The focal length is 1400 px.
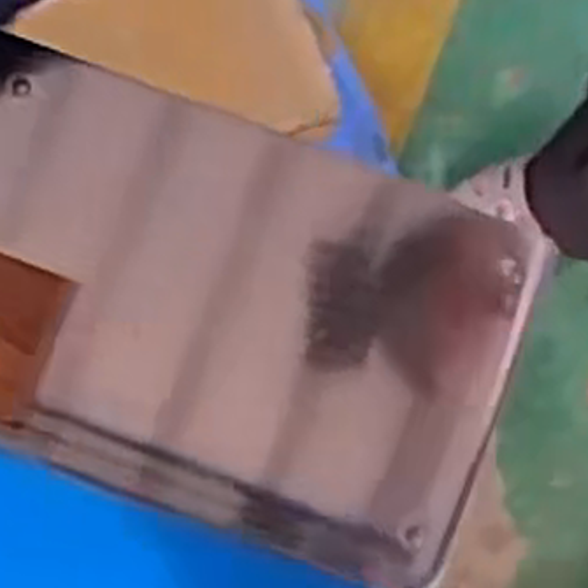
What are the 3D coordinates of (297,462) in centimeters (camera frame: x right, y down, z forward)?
(0.4, 18.3, 155.7)

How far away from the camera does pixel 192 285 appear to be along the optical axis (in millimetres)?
1646

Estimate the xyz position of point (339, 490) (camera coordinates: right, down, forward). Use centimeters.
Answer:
(4.9, 21.0, 153.5)

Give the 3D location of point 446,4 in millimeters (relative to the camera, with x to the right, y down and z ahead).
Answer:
(170, -323, 1545)

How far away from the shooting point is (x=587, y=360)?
144.6 centimetres

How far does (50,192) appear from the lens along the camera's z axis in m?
1.591

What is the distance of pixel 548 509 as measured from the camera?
4.713 ft

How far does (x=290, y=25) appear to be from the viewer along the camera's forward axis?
97.4 centimetres

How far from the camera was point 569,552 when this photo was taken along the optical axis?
1436 mm

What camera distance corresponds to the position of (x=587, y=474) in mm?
1444

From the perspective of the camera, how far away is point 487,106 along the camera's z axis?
147.5cm

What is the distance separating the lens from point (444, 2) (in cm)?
154.5
